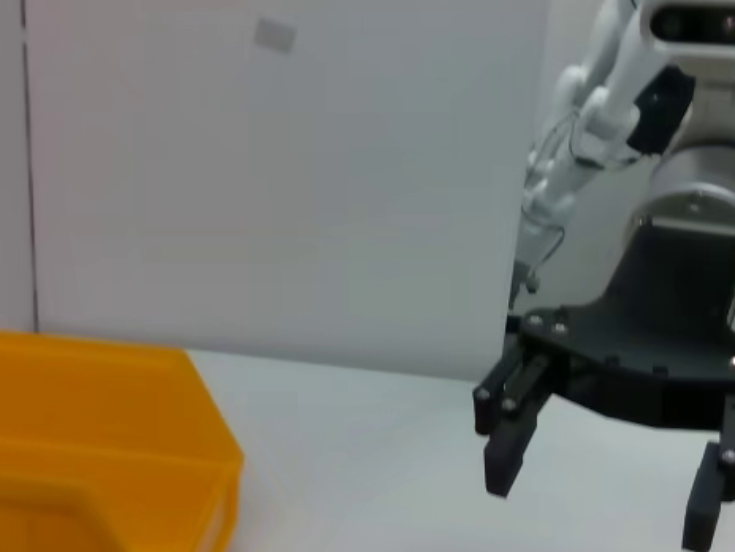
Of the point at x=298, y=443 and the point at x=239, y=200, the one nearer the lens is the point at x=298, y=443.
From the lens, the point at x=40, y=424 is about 0.509 metres away.
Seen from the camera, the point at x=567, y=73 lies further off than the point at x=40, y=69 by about 1.314 metres.
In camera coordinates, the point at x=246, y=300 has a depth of 0.797 metres.
